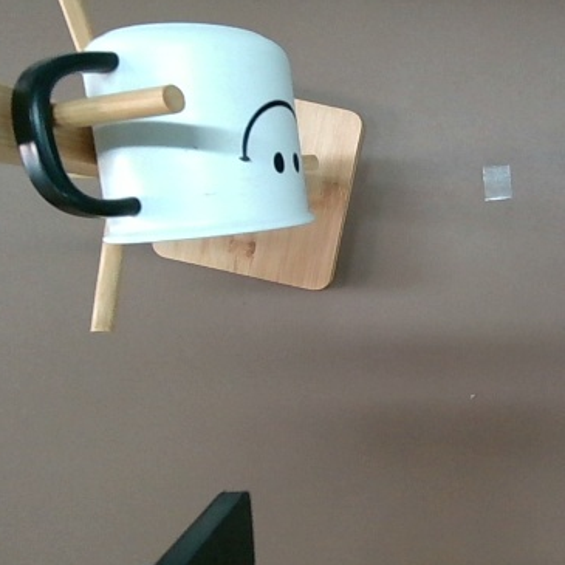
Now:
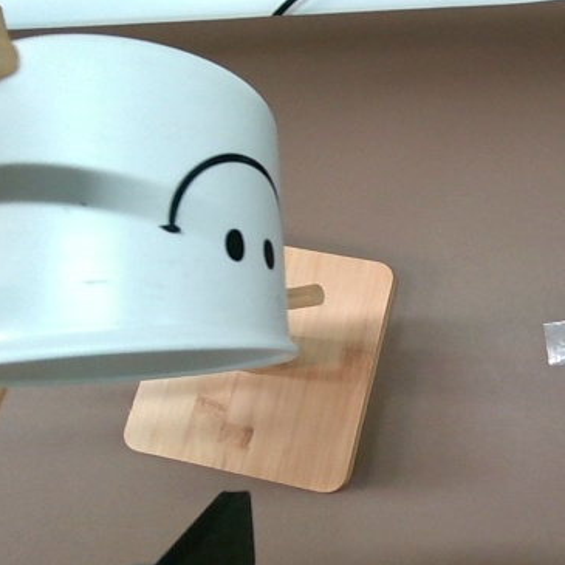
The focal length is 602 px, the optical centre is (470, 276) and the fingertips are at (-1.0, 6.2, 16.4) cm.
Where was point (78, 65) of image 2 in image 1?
[173, 51]
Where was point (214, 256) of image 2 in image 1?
[269, 172]
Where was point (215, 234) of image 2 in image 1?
[268, 158]
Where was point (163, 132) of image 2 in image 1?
[233, 96]
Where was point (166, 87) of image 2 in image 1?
[231, 64]
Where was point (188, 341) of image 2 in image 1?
[262, 224]
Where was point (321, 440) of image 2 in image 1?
[309, 252]
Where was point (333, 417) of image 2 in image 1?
[318, 235]
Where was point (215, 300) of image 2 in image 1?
[273, 199]
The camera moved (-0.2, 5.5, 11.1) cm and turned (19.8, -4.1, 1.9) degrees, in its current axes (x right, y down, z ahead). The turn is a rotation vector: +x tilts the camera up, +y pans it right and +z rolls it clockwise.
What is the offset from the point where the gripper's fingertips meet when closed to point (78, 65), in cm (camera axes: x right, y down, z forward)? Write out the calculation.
Same point in image 1: (173, 51)
Lens distortion: small
Corrected for the turn = (173, 51) rotated by (-19.8, 4.1, -1.9) degrees = (238, 280)
Shift in y = 280 - 65 = 215 px
Pixels from centre = 280 - 276 = 4 px
Depth = (focal length · move down - pixels from centre · move ahead) / shift = (602 · 5.5 - 4 · 11.1) / 215 = (3311 - 44.4) / 215 = 3266.6 / 215 = 15.2 cm
Right of the camera = (x - centre x) · depth / focal length = (78 - 470) · 15.2 / 602 = -9.9 cm
Down from the camera = (y - centre y) · depth / focal length = (65 - 276) · 15.2 / 602 = -5.3 cm
From the fingertips = (right, down, depth) - fingertips = (-9.9, -5.3, 15.2) - (-1.0, 6.2, 16.4) = (-8.9, -11.5, -1.2) cm
Is that point where the fingertips would close? no
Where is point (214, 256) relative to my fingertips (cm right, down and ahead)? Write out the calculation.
Same point in image 1: (269, 172)
Lens distortion: small
Corrected for the turn = (269, 172) rotated by (-19.8, 4.1, -1.9) degrees = (316, 388)
Shift in y = 388 - 256 = 132 px
Pixels from centre = 388 - 276 = 112 px
Depth = (focal length · move down - pixels from centre · move ahead) / shift = (602 · 5.5 - 112 · 11.1) / 132 = (3311 - 1243.2) / 132 = 2067.8 / 132 = 15.7 cm
Right of the camera = (x - centre x) · depth / focal length = (214 - 470) · 15.7 / 602 = -6.7 cm
Down from the camera = (y - centre y) · depth / focal length = (256 - 276) · 15.7 / 602 = -0.5 cm
From the fingertips = (right, down, depth) - fingertips = (-6.7, -0.5, 15.7) - (-1.0, 6.2, 16.4) = (-5.7, -6.7, -0.7) cm
Is that point where the fingertips would close? no
